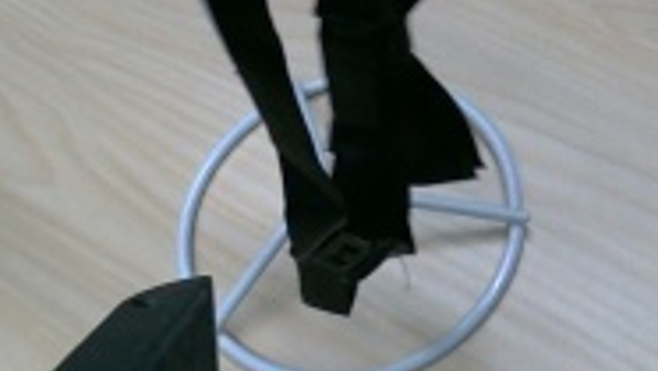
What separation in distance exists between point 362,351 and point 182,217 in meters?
0.097

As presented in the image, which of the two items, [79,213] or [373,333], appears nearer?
[373,333]

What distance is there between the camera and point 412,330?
0.890 feet

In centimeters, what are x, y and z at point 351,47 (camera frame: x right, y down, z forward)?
(0.6, -3.2, 18.6)

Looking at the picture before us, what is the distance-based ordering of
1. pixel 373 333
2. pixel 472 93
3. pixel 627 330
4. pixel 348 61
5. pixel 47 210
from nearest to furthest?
pixel 348 61 → pixel 627 330 → pixel 373 333 → pixel 472 93 → pixel 47 210

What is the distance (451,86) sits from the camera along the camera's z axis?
0.322 meters

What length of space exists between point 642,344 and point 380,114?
12.6cm

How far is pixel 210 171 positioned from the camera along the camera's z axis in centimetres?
32.9

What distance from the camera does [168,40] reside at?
14.88 inches

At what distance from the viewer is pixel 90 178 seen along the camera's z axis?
13.68 inches

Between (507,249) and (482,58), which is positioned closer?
(507,249)

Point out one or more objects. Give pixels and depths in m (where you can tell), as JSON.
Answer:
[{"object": "black strap", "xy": [366, 68], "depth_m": 0.189}, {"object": "white wire rack", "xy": [514, 217]}]

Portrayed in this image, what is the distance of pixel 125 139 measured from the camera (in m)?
0.353

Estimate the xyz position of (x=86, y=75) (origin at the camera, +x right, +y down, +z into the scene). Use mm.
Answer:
(-111, -50, 380)

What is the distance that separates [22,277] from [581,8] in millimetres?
259

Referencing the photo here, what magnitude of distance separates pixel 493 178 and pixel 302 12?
129mm

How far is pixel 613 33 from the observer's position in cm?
31.5

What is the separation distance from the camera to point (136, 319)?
0.285 ft
